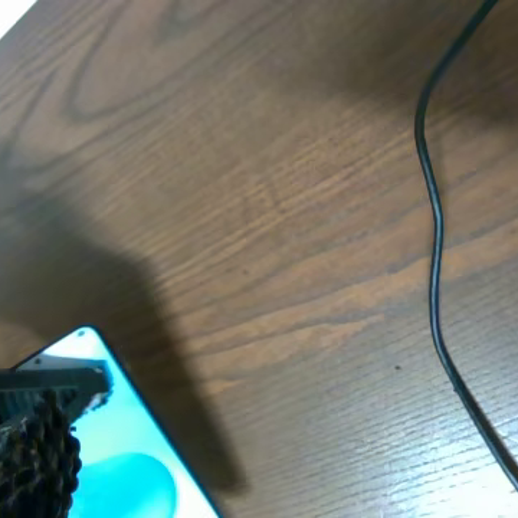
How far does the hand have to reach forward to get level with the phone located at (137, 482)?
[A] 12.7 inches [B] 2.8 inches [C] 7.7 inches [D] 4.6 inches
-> D
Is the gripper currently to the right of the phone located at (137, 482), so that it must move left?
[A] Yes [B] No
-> A
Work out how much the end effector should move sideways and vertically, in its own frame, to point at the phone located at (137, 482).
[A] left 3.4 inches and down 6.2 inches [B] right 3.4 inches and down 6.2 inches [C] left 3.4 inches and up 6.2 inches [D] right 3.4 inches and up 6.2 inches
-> A
